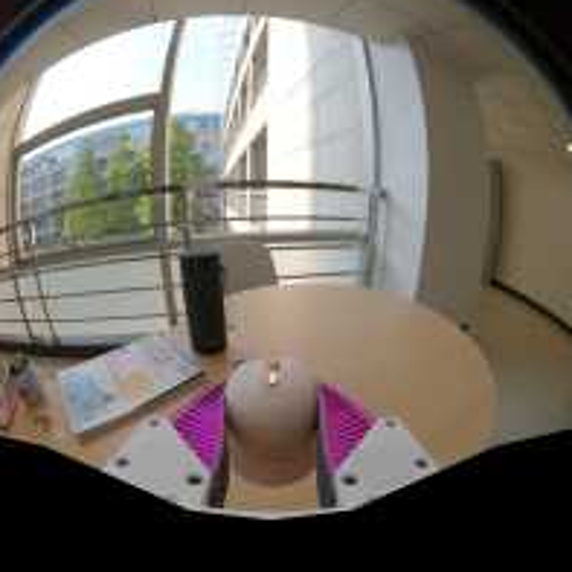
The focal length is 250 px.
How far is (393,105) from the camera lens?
137.7 centimetres

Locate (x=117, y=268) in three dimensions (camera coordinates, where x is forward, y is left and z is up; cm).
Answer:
(146.2, 114.7, 12.5)

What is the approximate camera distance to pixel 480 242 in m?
1.603

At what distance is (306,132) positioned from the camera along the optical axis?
111.27 inches

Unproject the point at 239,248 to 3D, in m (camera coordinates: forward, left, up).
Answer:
(1.236, 0.228, 0.188)

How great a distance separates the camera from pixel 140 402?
1.119 feet

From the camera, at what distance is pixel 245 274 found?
4.047ft

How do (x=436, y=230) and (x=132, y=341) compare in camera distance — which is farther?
(x=132, y=341)

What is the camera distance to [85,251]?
1371 millimetres

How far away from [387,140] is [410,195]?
490mm

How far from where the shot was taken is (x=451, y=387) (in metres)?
0.396

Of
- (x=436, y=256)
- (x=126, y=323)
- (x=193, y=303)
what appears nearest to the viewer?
(x=193, y=303)

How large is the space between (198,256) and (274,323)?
285 mm

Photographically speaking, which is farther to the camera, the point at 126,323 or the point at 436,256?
the point at 126,323

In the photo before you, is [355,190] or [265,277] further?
[355,190]

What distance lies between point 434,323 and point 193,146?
181.0 centimetres

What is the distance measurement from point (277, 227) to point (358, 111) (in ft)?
4.382

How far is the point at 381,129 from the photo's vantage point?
1574 millimetres

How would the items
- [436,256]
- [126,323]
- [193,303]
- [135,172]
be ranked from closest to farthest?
[193,303] < [135,172] < [436,256] < [126,323]

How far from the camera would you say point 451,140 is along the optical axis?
1.251m

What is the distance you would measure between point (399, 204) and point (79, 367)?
1887 millimetres

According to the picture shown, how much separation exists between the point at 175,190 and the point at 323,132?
1905 millimetres

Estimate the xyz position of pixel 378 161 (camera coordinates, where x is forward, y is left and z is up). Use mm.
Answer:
(1699, -729, 960)
